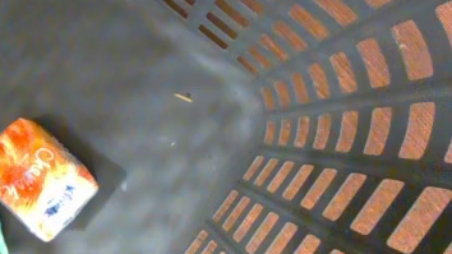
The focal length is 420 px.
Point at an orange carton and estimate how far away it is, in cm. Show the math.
Location: (27, 169)
Opposite edges: (7, 206), (64, 149)
Size in the image = sqrt((64 - 7)^2 + (206 - 149)^2) = 81 px
Actual size ≈ 5.4 cm
Distance from the camera = focal length * actual size / size in the image = 420 * 5.4 / 81 = 28.0 cm
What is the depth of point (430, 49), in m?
0.151
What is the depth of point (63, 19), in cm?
30.6
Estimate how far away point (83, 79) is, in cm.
30.8
